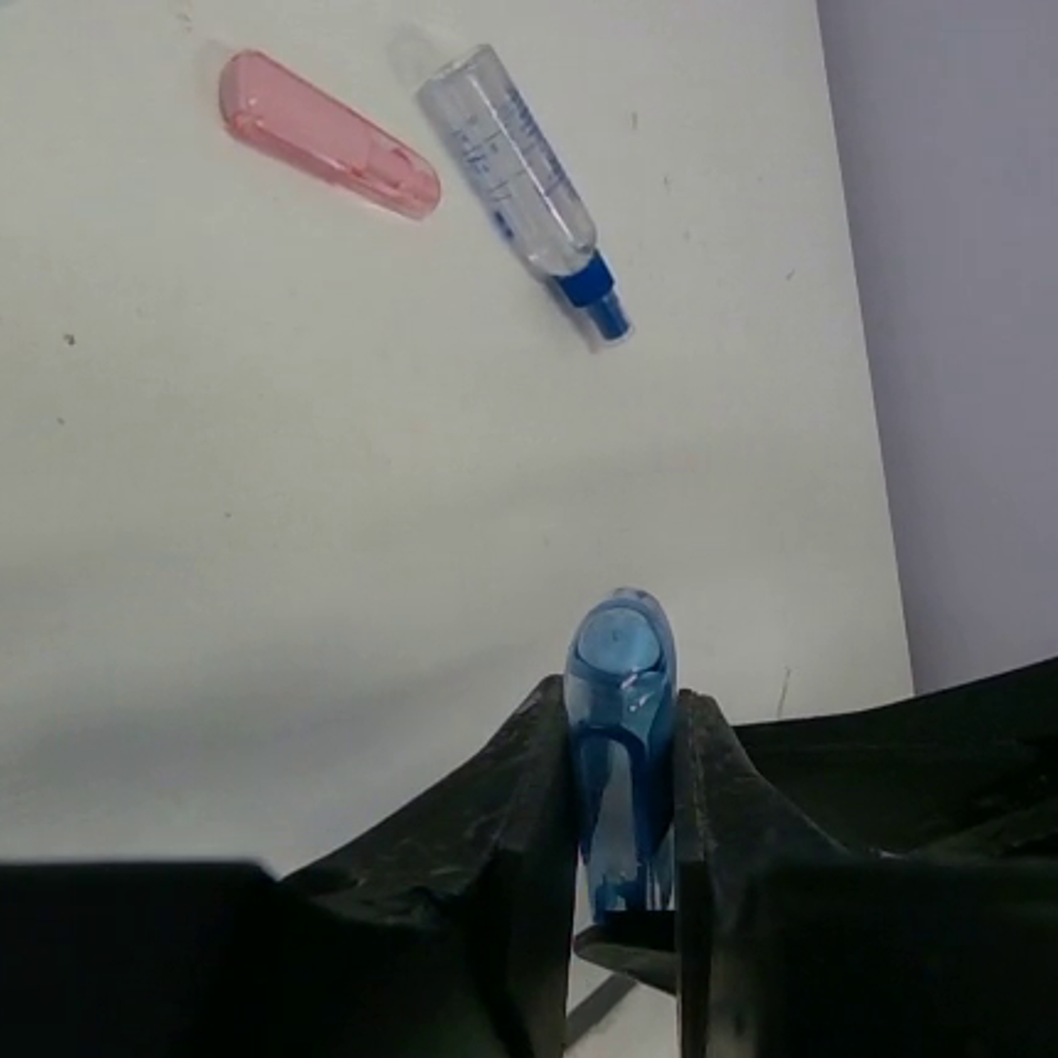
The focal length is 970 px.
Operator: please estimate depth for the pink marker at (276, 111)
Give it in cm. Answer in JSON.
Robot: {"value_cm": 30.5}
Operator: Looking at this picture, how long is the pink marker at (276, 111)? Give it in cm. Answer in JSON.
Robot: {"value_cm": 8.2}
